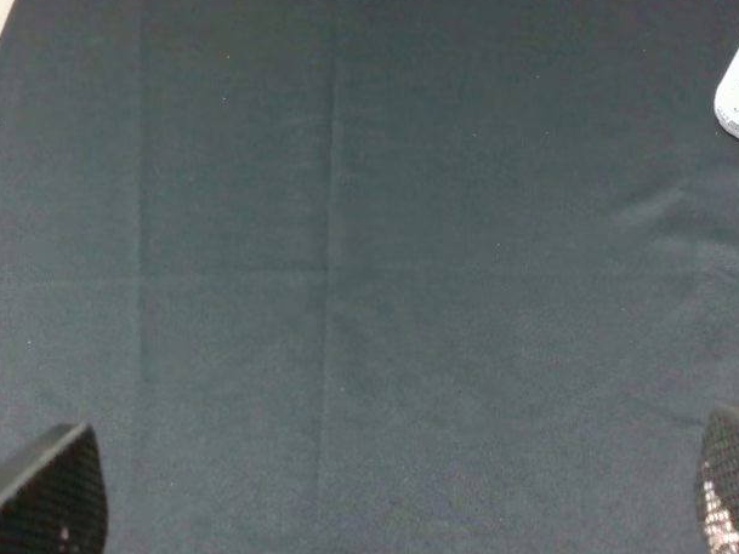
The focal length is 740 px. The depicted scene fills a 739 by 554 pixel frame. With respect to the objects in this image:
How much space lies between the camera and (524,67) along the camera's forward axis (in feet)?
1.612

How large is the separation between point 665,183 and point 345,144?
0.631 ft

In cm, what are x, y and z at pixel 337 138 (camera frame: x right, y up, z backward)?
(-2.0, 8.6, -45.9)

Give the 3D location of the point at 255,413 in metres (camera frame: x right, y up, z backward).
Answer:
(-0.056, -0.068, -0.366)

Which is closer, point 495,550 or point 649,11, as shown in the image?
point 495,550

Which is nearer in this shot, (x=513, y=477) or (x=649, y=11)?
(x=513, y=477)

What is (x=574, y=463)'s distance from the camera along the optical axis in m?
0.353

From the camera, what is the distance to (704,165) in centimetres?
44.8

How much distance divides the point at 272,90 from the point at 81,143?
12.3 centimetres

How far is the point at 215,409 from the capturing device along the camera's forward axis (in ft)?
1.204

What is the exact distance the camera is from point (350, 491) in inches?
13.63

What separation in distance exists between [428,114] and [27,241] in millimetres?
250

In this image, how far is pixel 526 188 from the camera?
1.440 ft

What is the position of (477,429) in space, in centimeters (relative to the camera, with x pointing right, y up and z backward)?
(5.3, -7.5, -36.2)

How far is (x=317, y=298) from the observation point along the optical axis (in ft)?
1.311

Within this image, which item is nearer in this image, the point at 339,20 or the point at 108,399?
the point at 108,399

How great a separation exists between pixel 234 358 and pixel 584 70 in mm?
296

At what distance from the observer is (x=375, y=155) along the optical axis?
45.2cm

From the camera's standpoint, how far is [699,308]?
39.7cm

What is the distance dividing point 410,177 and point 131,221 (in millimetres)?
165

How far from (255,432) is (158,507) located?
0.055 meters
